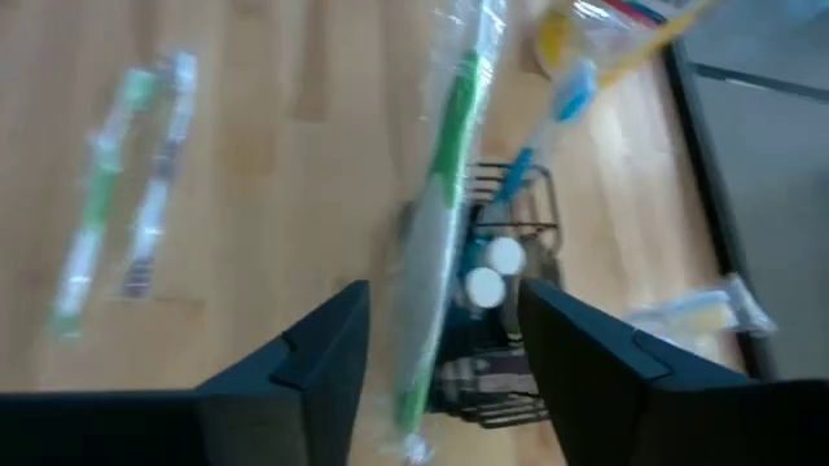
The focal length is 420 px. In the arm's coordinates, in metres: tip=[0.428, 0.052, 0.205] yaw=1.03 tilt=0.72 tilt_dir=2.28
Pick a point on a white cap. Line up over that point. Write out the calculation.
White cap: at (485, 282)
Spot straight below the gripper: (349, 344)
Error right in the image ≈ 0.064 m
Error up in the image ≈ 0.030 m
Image right, in the arm's axes = (cos(yaw), sin(yaw)) = (cos(1.03), sin(1.03)) = (0.515, 0.857)
Image up, in the arm's axes = (-sin(yaw), cos(yaw)) = (-0.857, 0.515)
Move = error right · image right + error up · image up = 0.064 · (0.515, 0.857) + 0.030 · (-0.857, 0.515) = (0.007, 0.070) m
Target = tip + move = (0.428, 0.052) + (0.007, 0.070) = (0.435, 0.122) m
Length of the move = √(0.007² + 0.070²) = 0.070 m
Lined up before moving (within 0.02 m)? 0.070 ≥ 0.02, so no
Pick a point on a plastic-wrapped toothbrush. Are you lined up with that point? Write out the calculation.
Plastic-wrapped toothbrush: at (179, 71)
Spot straight below the gripper: (349, 344)
Error right in the image ≈ -0.139 m
Error up in the image ≈ 0.195 m
Image right, in the arm's axes = (cos(yaw), sin(yaw)) = (cos(1.03), sin(1.03)) = (0.515, 0.857)
Image up, in the arm's axes = (-sin(yaw), cos(yaw)) = (-0.857, 0.515)
Move = error right · image right + error up · image up = -0.139 · (0.515, 0.857) + 0.195 · (-0.857, 0.515) = (-0.239, -0.019) m
Target = tip + move = (0.428, 0.052) + (-0.239, -0.019) = (0.189, 0.033) m
Length of the move = √((-0.239)² + (-0.019)²) = 0.240 m
Lined up (within 0.02 m)? 0.240 ≥ 0.02, so no
